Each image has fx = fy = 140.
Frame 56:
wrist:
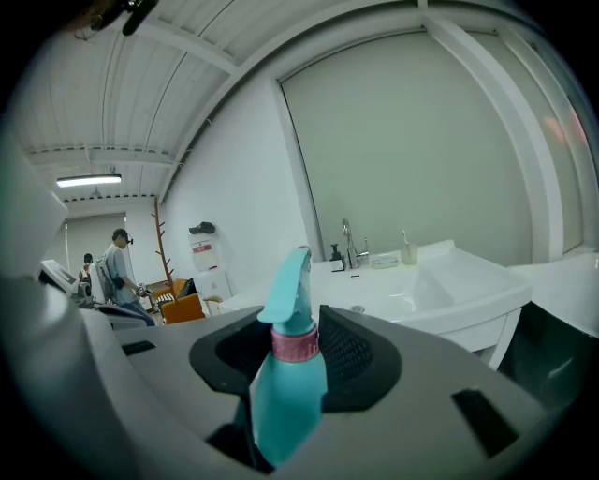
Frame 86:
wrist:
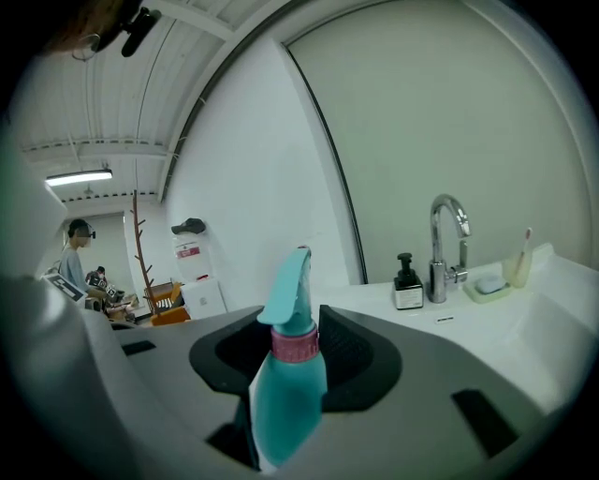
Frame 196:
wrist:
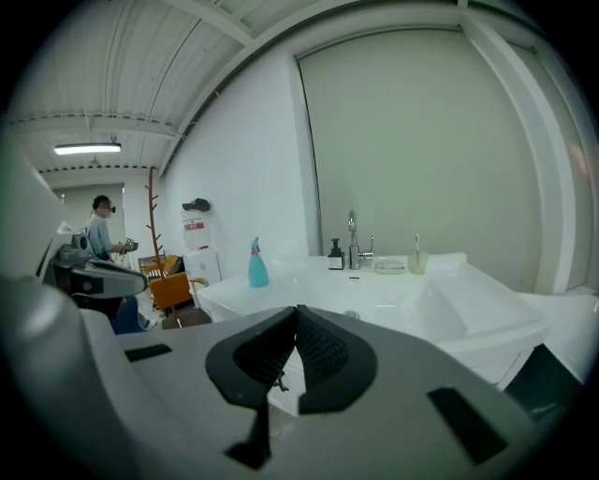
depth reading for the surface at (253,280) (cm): 55.1
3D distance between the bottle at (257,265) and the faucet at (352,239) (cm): 41.3
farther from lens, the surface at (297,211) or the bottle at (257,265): surface at (297,211)
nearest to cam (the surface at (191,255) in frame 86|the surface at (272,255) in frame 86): surface at (272,255) in frame 86
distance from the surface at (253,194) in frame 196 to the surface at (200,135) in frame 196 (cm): 138.5
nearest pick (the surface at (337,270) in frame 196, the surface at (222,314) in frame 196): surface at (222,314) in frame 196
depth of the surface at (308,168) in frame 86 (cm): 48.1
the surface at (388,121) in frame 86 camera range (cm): 41.8
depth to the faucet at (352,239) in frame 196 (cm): 58.5
